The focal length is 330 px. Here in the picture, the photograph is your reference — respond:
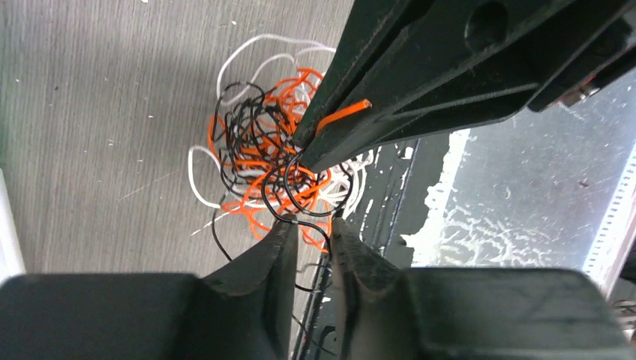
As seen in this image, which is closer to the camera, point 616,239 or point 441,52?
point 441,52

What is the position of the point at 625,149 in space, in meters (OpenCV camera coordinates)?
(0.465, -0.049, 0.485)

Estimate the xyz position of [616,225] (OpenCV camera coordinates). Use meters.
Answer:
(0.495, 0.072, 0.532)

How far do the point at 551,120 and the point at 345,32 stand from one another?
1.403ft

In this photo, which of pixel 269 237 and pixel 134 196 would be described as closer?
pixel 269 237

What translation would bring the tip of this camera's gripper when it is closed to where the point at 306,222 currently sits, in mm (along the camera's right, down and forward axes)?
(-9, 21, 165)

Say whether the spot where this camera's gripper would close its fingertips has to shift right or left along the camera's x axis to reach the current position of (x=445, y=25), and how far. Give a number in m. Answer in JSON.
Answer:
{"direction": "right", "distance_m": 0.030}

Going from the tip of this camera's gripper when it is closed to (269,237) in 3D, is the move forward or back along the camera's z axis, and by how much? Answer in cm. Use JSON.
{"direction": "back", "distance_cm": 3.6}

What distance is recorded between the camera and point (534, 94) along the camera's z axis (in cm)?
10.3

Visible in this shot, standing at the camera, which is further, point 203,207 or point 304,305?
point 304,305

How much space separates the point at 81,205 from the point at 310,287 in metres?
0.216

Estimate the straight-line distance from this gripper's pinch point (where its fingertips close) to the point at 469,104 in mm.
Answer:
80

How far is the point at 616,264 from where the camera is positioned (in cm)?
56.6

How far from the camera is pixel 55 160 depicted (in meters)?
0.226

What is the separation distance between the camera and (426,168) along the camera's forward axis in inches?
13.81

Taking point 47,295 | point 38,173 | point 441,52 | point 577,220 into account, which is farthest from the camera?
point 577,220

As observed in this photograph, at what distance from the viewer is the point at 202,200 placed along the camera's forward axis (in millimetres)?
271

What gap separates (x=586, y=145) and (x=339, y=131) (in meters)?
0.505

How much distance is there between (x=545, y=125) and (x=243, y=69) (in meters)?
0.377

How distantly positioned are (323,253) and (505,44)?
0.290m

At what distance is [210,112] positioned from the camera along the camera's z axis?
0.257 m

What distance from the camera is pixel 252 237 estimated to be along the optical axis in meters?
0.299

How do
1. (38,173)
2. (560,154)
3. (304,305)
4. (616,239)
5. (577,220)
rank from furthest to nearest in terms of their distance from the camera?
(616,239) → (577,220) → (560,154) → (304,305) → (38,173)

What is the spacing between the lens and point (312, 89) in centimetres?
27.9

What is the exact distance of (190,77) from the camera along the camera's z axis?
24.5 centimetres

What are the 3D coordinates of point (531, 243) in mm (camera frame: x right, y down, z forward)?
(303, 87, 456)

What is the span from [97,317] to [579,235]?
2.090ft
